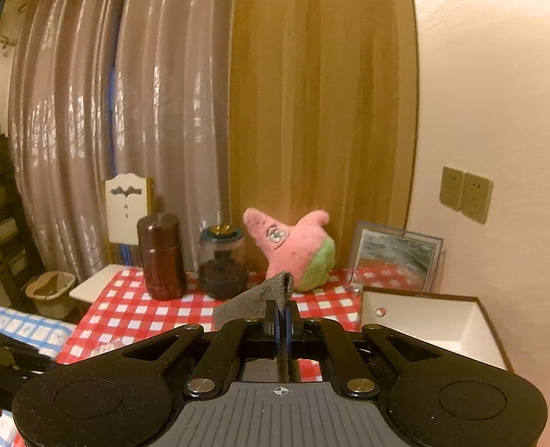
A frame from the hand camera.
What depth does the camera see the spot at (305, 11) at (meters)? 0.53
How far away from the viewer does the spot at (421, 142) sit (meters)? 0.64
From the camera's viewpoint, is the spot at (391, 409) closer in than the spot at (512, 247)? yes
